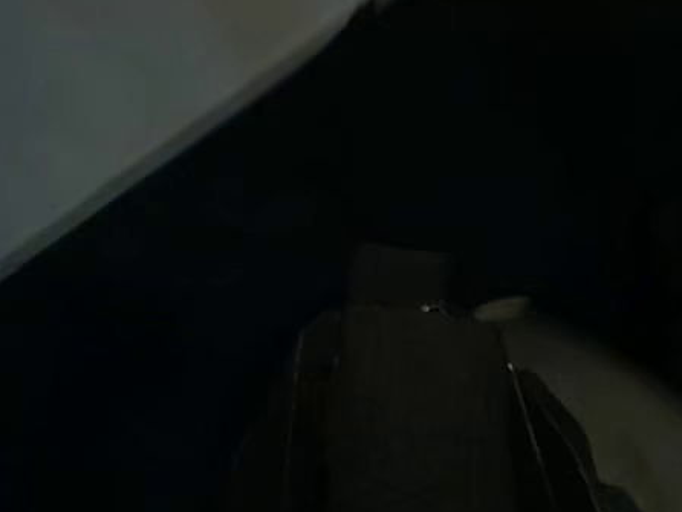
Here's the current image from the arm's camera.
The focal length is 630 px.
Question: Who is nearer to the camera, point (x=104, y=220) or point (x=257, y=500)?
Answer: point (x=257, y=500)

Question: Kindly provide the distance between point (x=624, y=497) and point (x=104, y=220). Report lengths in millimeters. A rough figure will do.
Answer: 590mm

Question: Not the pixel distance, the real one: how far is point (x=110, y=174) from point (x=257, y=500) in millimeters? A rough figure will do.
Answer: 561mm

Question: Give the 3D distance separating point (x=19, y=278) and point (x=370, y=23). Report lengths in millimeters. A rough figure will do.
Answer: 422mm

Question: what is distance of point (x=19, y=278) to the camera
Report lengths in millimeters. A rough figure will do.
Answer: 601mm

Question: Is point (x=370, y=23) located more distant from the camera compared to point (x=624, y=497)?
Answer: yep

